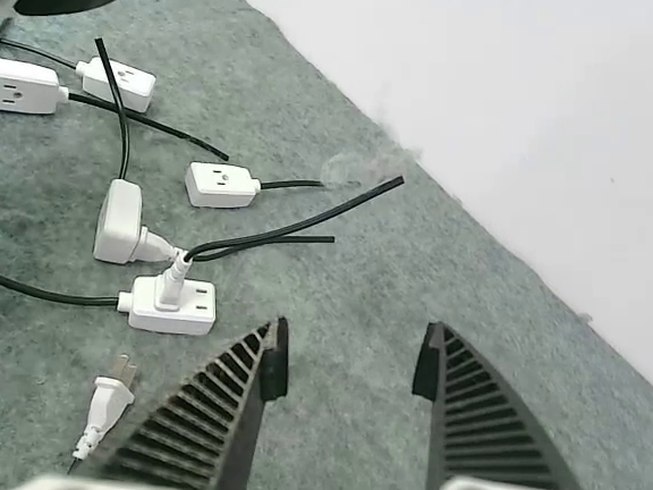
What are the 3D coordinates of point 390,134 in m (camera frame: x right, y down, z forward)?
(0.075, -0.130, 0.599)

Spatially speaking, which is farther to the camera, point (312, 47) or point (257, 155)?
point (312, 47)

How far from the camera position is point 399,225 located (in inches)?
19.70

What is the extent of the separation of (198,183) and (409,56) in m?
0.298

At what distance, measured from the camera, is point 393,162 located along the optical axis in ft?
1.857

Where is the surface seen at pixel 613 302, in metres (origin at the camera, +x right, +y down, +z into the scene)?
(0.308, 0.061, 0.547)

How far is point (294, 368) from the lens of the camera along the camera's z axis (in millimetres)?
343

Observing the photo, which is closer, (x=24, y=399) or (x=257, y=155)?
(x=24, y=399)

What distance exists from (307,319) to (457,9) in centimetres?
34.7

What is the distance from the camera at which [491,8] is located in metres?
0.490

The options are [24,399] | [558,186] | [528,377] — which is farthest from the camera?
[558,186]

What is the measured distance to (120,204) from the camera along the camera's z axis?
12.62 inches

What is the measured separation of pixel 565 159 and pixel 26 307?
480mm

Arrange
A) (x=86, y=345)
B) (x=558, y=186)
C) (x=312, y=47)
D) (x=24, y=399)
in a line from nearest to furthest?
(x=24, y=399), (x=86, y=345), (x=558, y=186), (x=312, y=47)

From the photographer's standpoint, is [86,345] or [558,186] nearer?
[86,345]

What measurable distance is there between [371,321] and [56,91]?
0.283 m

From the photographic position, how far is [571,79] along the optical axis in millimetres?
479

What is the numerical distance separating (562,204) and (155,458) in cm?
53.1

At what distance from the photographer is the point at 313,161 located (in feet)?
1.625

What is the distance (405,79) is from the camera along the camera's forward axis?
1.854 feet

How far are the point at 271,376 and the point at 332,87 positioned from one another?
52.7cm

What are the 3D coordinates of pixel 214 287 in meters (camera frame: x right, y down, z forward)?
(-0.077, 0.029, 0.352)

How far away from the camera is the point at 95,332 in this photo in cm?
29.5
